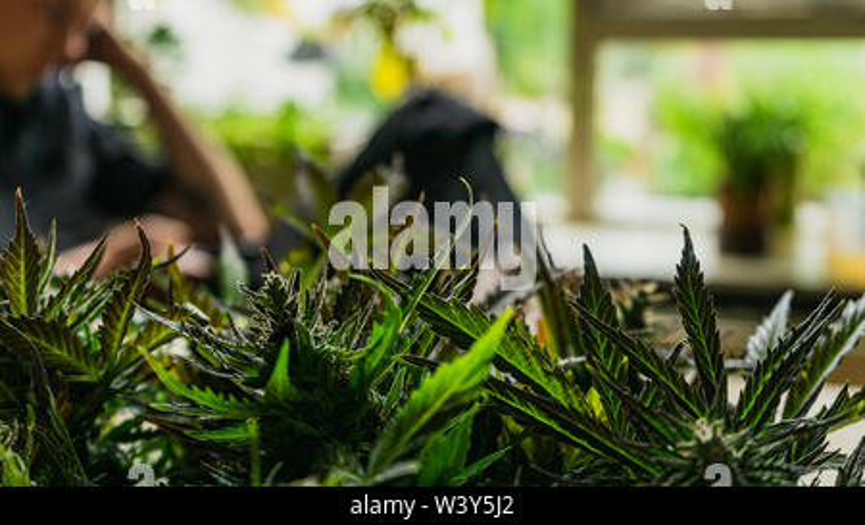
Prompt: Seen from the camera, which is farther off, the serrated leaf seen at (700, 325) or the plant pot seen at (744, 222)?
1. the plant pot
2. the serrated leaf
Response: 1

